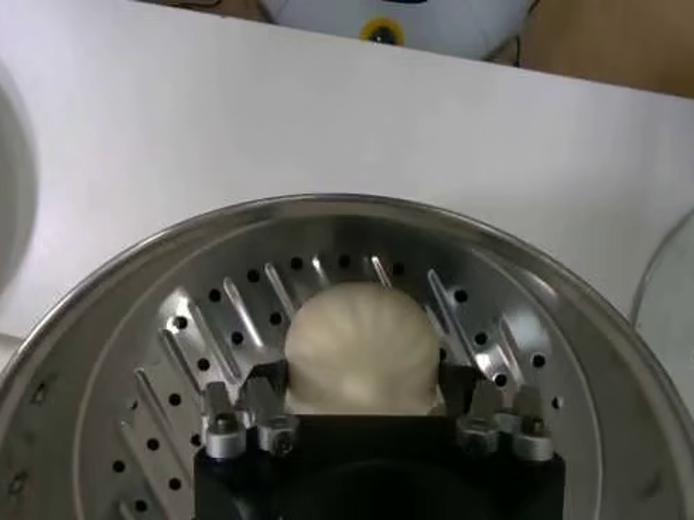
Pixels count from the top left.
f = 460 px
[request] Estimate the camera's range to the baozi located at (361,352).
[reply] From where the picture was taken, the baozi located at (361,352) is about 0.21 metres away.
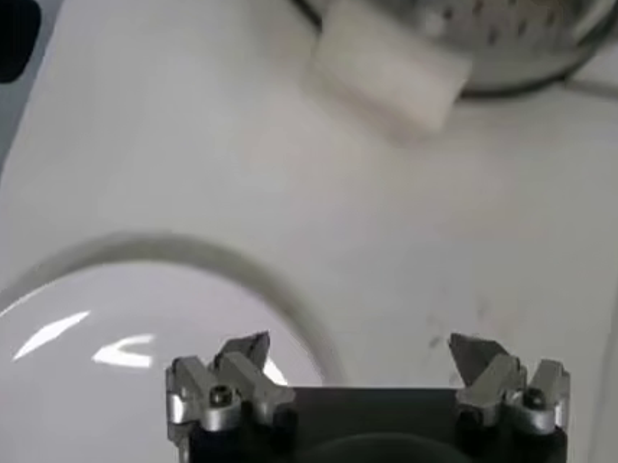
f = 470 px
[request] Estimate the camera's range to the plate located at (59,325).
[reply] From where the picture was taken, the plate located at (59,325) is about 0.40 metres away.
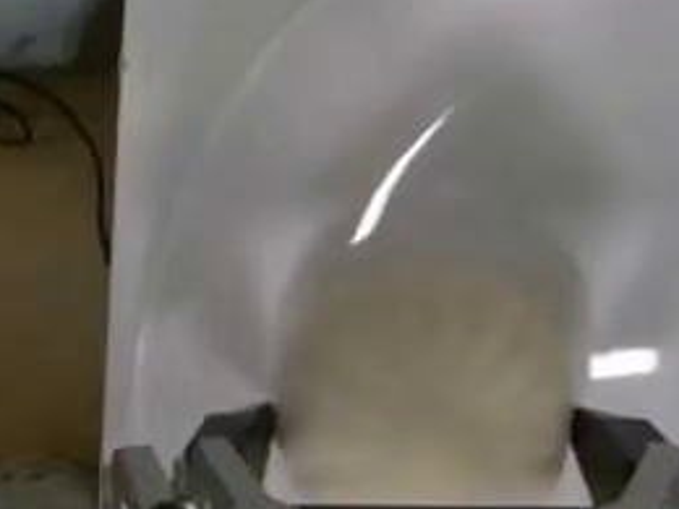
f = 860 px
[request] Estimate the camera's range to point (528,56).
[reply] From where the picture was taken, point (528,56) is about 0.23 metres away.
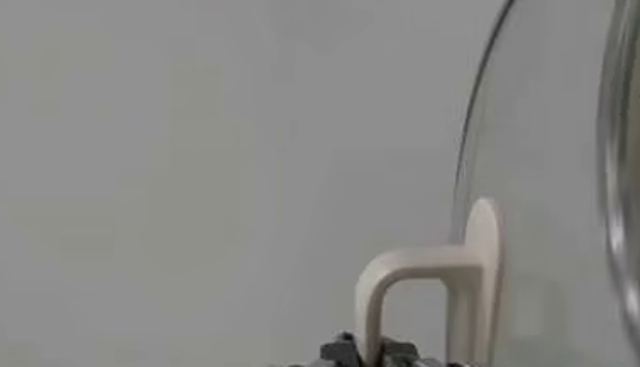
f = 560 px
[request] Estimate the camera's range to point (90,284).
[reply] From where the picture was taken, point (90,284) is about 0.60 metres away.
